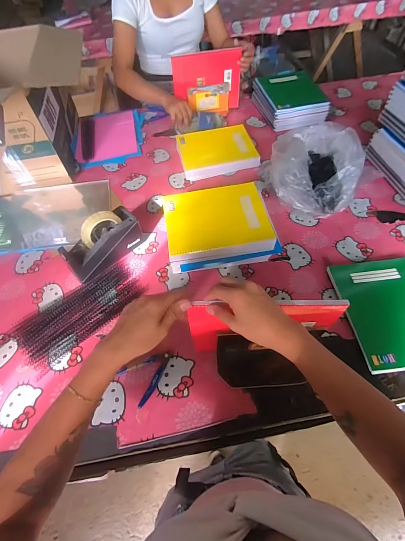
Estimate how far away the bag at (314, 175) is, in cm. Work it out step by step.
Edges: (262, 169), (363, 169)
Physical size ≈ 29.2 cm
Apparent size = 363 - 262 = 101 px
Focal length ≈ 270 px
Distance from the camera = focal length * physical size / apparent size = 270 * 29.2 / 101 = 78.1 cm
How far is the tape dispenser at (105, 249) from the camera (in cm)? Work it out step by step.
Edges: (70, 267), (137, 220)
Physical size ≈ 20.8 cm
Apparent size = sqrt((137 - 70)^2 + (267 - 220)^2) = 82 px
Distance from the camera = focal length * physical size / apparent size = 270 * 20.8 / 82 = 68.5 cm
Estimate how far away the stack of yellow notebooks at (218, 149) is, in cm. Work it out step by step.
Edges: (180, 160), (255, 146)
Physical size ≈ 26.0 cm
Apparent size = sqrt((255 - 180)^2 + (160 - 146)^2) = 76 px
Distance from the camera = focal length * physical size / apparent size = 270 * 26.0 / 76 = 92.4 cm
